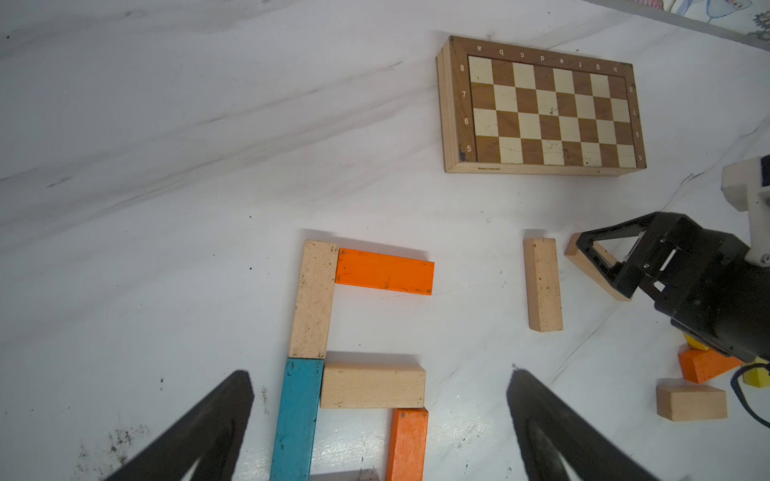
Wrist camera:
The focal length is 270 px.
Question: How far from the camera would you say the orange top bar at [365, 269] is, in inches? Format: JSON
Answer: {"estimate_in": 9.3}

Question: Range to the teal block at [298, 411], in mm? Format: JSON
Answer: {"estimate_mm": 210}

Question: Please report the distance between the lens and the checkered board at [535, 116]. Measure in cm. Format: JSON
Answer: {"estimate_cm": 27.9}

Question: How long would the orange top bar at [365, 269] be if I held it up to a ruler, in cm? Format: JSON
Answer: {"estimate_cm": 8.8}

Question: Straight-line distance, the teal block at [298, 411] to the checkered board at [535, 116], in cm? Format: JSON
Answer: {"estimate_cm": 33.8}

